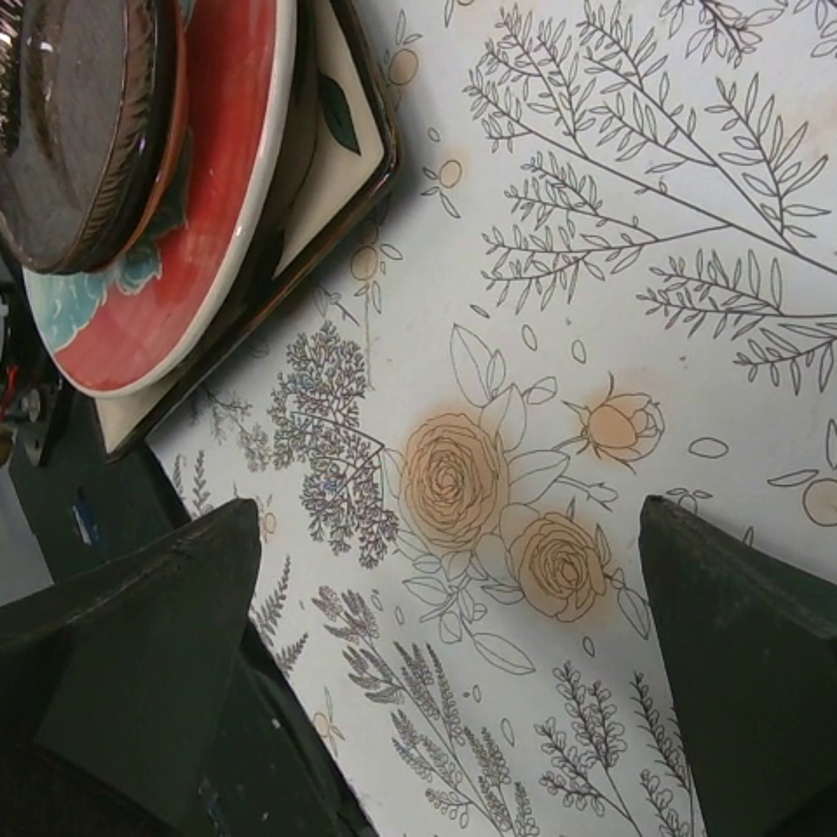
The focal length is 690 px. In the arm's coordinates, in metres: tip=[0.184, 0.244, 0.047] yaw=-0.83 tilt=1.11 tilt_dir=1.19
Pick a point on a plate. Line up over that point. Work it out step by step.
Plate: at (115, 326)
Spot straight below the gripper: (541, 507)
Offset right in the image ≈ -0.186 m
Offset up in the image ≈ 0.069 m
Image right, in the arm's axes = (cos(yaw), sin(yaw)) = (cos(-0.83), sin(-0.83)) = (0.675, -0.738)
Image up, in the arm's axes = (-sin(yaw), cos(yaw)) = (0.738, 0.675)
Move = offset right × image right + offset up × image up = -0.186 × (0.675, -0.738) + 0.069 × (0.738, 0.675) = (-0.075, 0.184) m
Target = tip + move = (0.184, 0.244) + (-0.075, 0.184) = (0.109, 0.428) m
Distance to move = √((-0.075)² + 0.184²) = 0.199 m
Lined up to begin with (within 0.02 m)? 0.199 ≥ 0.02, so no
